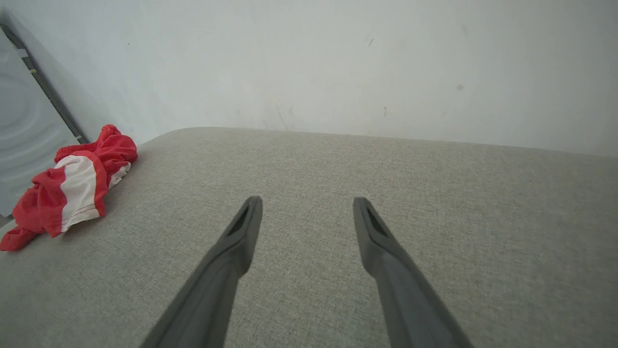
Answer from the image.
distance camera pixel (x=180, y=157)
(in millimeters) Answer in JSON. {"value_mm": 396}
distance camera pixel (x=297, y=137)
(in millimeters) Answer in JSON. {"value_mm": 409}
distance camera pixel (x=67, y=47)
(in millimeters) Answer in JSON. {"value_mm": 921}
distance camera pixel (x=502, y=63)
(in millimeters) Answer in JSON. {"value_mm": 350}
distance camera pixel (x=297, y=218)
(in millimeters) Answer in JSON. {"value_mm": 222}
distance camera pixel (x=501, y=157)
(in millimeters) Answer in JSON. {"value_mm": 273}
